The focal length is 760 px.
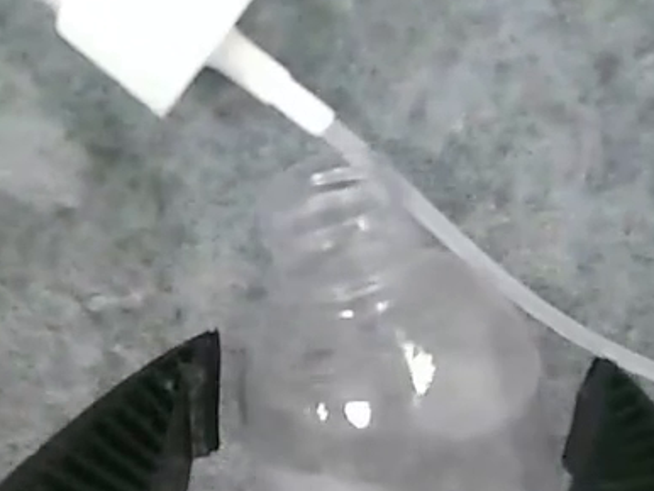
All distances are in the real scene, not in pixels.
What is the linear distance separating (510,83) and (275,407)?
6.9cm

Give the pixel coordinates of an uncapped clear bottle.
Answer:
(385, 417)

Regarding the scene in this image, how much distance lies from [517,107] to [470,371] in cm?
4.7

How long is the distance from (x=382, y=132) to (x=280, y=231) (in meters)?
0.023

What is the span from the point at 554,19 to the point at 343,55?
30 millimetres

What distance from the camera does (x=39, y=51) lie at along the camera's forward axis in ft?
0.361

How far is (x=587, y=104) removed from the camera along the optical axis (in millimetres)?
112

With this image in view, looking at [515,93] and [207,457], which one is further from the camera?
[207,457]

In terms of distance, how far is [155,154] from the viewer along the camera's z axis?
117 millimetres

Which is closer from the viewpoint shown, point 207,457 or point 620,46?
point 620,46

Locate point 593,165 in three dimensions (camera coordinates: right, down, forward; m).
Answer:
(0.040, -0.012, 0.116)

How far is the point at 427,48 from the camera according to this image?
4.29 inches

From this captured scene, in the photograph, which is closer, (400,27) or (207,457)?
(400,27)

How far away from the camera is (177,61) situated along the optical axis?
90 millimetres

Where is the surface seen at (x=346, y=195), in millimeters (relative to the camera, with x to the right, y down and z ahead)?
(3, -8, 119)

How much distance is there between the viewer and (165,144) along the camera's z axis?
4.56 inches

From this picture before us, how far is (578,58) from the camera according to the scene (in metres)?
0.109

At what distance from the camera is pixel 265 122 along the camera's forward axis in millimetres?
114
